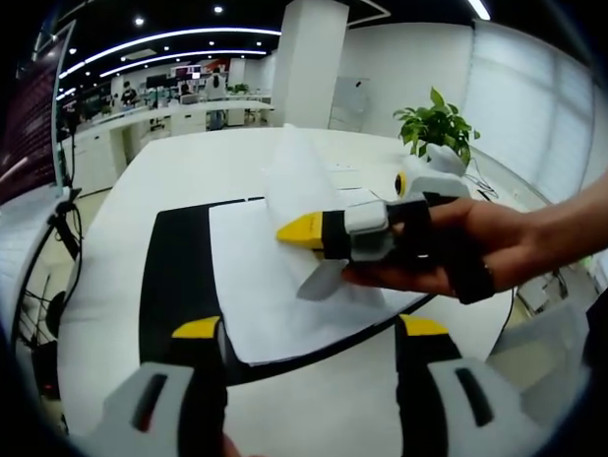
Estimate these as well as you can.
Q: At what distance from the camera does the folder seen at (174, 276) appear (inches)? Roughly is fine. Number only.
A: 9
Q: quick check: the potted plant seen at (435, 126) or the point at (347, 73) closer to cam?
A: potted plant seen at (435, 126)
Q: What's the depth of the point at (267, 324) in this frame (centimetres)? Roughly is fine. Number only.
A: 20
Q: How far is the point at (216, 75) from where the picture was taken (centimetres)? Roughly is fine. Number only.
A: 310
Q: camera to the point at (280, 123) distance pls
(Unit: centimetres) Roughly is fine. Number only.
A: 269
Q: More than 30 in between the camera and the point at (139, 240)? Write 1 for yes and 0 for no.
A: 0
